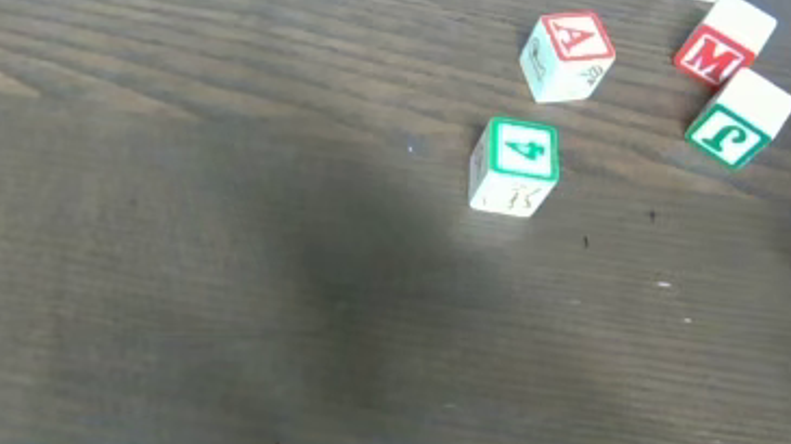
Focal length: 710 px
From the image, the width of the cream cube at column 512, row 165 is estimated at 4 centimeters.
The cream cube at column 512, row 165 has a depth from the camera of 30 centimeters.
